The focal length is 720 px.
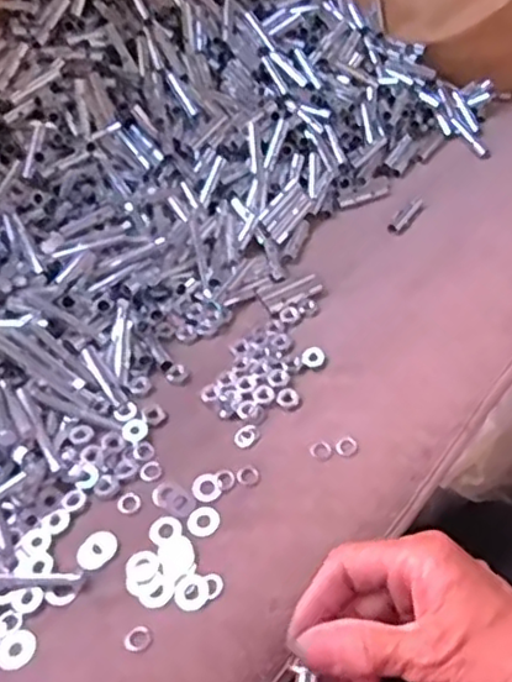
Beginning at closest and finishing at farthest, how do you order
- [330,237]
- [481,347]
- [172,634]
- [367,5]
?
[172,634]
[481,347]
[330,237]
[367,5]

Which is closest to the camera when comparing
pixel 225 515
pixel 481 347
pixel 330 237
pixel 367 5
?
pixel 225 515

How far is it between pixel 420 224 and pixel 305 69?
17.4 cm

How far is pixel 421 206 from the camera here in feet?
1.81

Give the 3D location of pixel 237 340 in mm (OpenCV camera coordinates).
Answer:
(-11, -1, 483)

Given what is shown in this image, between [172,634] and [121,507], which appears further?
[121,507]

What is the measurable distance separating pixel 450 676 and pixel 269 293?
0.913 ft

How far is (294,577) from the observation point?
376 millimetres

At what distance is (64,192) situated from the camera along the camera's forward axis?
21.44 inches

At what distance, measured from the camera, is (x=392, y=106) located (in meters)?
0.61

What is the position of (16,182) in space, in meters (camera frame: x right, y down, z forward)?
(-0.179, -0.120, 0.550)

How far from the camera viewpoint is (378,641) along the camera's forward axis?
305 millimetres

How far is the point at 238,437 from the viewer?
1.427ft

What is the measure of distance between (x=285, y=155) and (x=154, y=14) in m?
0.17

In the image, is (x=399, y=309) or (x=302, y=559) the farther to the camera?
(x=399, y=309)

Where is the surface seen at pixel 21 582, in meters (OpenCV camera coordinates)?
(-0.117, 0.121, 0.381)

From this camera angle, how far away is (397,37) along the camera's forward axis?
61.8 centimetres

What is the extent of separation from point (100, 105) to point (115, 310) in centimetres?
19.2

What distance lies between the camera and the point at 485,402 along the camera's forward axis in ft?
1.42

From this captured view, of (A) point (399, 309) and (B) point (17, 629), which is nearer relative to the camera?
(B) point (17, 629)

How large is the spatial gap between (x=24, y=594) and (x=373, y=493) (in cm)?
18.8

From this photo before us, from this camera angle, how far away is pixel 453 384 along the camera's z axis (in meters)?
0.44

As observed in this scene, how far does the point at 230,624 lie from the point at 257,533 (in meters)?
0.05
